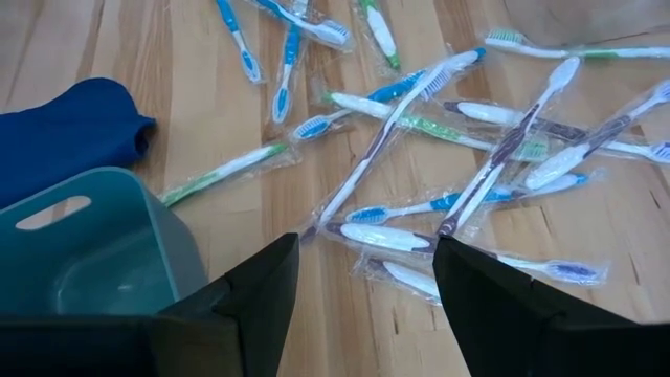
the loose toothbrushes near (433,129) offset from the jaw tips along pointing direction: 180 mm
the loose toothbrushes near (433,129) lateral offset from jaws: right by 69 mm
